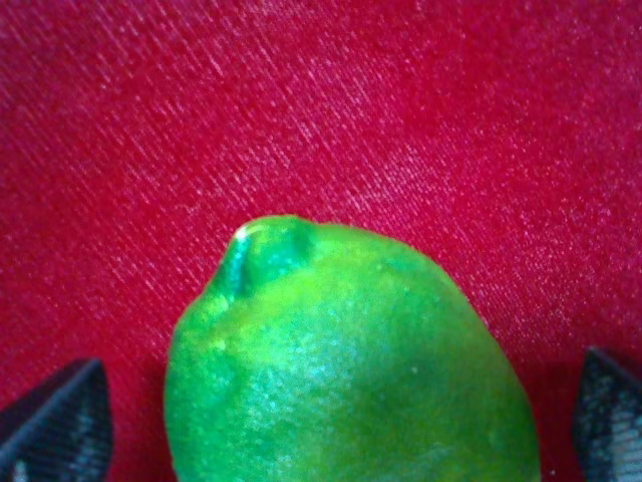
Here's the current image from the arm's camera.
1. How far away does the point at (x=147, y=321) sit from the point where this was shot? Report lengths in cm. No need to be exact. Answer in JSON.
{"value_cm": 15}
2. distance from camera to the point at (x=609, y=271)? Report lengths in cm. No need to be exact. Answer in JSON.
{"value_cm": 14}
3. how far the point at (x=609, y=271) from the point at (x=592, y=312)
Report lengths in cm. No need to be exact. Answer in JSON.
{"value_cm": 1}
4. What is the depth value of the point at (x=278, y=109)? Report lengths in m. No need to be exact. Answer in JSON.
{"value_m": 0.13}
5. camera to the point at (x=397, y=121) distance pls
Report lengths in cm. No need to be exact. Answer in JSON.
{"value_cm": 13}
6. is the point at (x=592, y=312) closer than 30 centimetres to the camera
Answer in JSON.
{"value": true}
